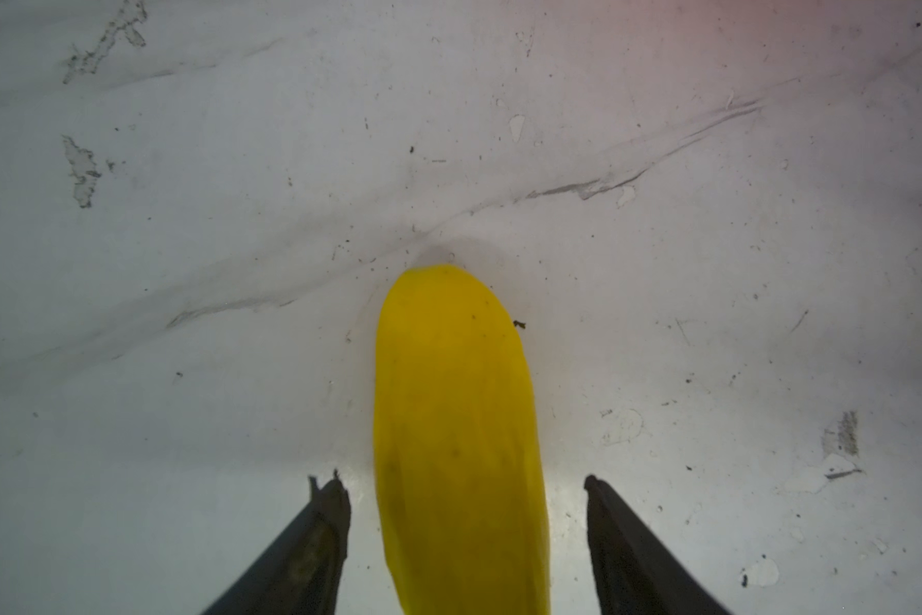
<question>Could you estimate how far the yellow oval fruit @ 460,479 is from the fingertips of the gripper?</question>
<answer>0.007 m.</answer>
